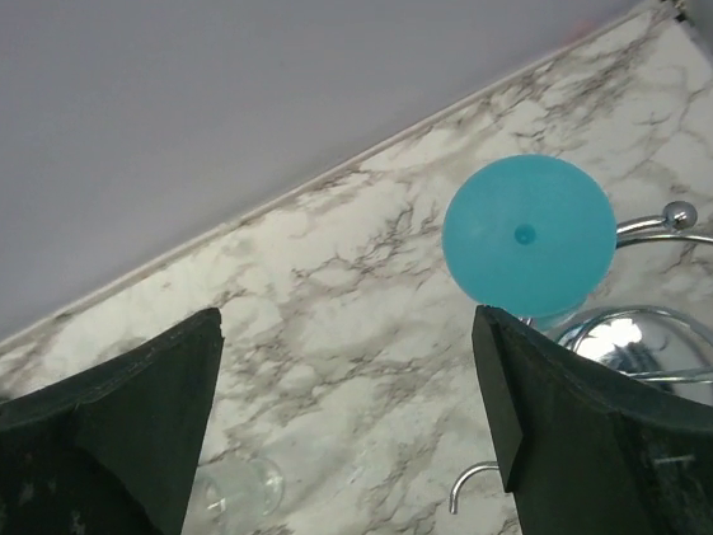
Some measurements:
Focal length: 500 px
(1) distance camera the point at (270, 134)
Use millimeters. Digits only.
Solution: 486
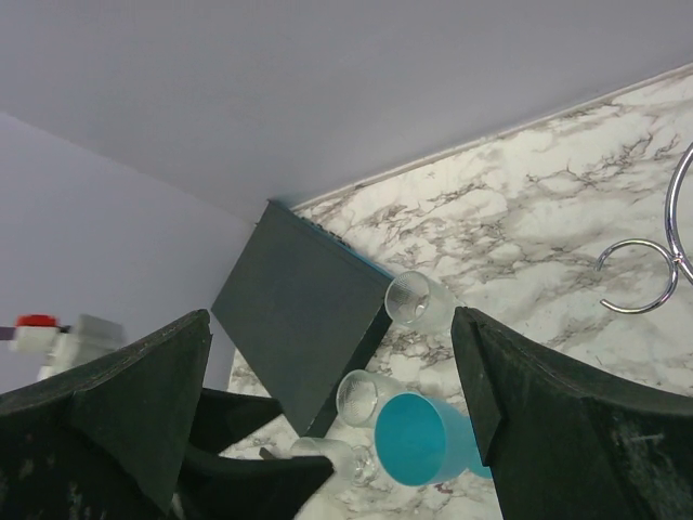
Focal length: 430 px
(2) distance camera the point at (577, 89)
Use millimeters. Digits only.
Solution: 566
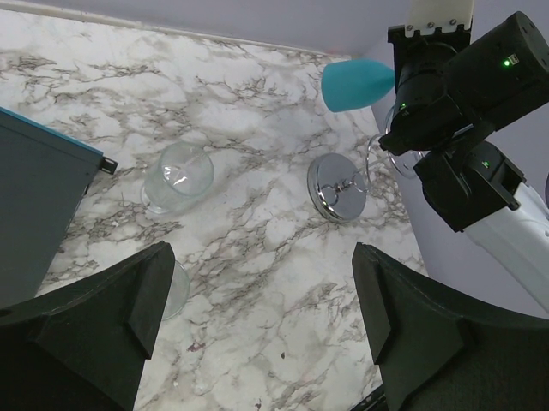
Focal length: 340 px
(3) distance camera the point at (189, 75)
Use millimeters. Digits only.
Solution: 565
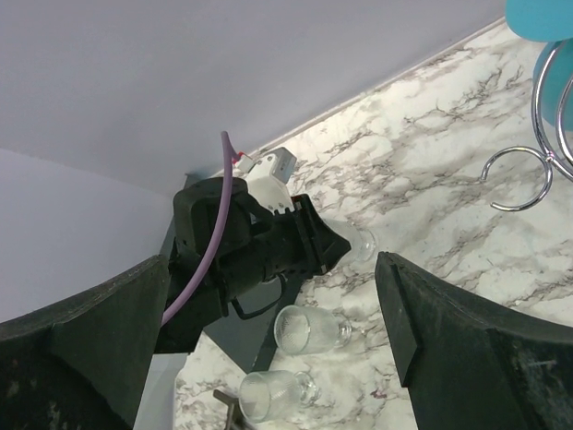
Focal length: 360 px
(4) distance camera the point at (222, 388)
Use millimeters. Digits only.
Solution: 731
